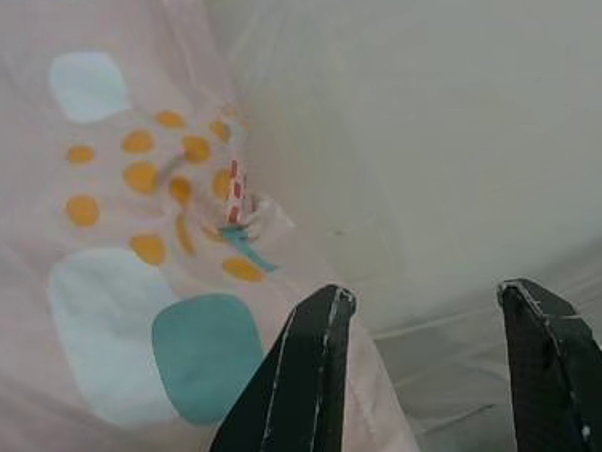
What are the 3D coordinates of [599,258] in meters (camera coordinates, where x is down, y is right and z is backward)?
(0.017, 0.156, -0.325)

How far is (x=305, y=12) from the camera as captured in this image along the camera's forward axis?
0.40 m

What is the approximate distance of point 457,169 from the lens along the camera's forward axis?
0.34 meters

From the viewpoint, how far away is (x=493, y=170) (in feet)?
1.10

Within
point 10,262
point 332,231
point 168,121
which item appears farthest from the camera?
point 332,231

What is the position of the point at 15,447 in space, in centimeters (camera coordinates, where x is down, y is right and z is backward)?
(8.4, -10.7, -26.0)

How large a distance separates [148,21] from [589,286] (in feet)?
0.88

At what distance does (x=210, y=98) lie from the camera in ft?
1.11

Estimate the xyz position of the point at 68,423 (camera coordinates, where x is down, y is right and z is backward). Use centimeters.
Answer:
(7.5, -8.7, -25.8)

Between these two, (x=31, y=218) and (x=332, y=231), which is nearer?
(x=31, y=218)

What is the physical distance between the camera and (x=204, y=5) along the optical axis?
40.2cm

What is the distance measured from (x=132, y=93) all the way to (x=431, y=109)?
0.16 meters

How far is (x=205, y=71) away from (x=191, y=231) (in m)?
0.11

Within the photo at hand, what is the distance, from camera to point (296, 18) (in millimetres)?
401

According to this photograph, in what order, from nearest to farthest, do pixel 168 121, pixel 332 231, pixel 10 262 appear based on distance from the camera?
pixel 10 262 < pixel 168 121 < pixel 332 231

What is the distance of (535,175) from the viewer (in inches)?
12.97

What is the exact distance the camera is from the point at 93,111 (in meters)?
0.29

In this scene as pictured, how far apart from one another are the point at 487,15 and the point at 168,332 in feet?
0.82

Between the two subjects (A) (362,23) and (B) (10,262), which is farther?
(A) (362,23)

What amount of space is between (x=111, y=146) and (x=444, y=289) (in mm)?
172

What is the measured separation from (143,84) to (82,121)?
0.117 ft

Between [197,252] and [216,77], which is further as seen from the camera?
[216,77]

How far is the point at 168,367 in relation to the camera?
25.8cm
